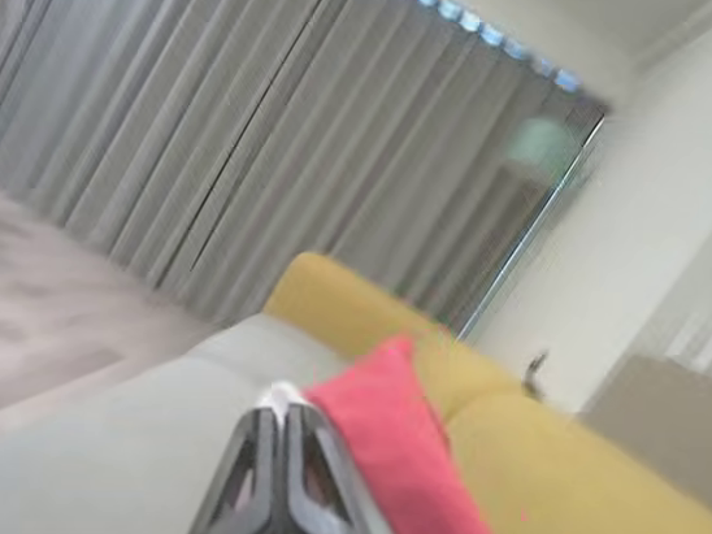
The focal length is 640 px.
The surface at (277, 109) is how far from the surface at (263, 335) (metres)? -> 1.82 m
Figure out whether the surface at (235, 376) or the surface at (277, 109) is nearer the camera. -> The surface at (235, 376)
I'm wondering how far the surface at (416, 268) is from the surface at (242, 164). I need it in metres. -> 1.09 m
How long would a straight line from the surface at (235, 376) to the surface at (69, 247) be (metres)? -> 2.26 m
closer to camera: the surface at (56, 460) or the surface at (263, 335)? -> The surface at (56, 460)
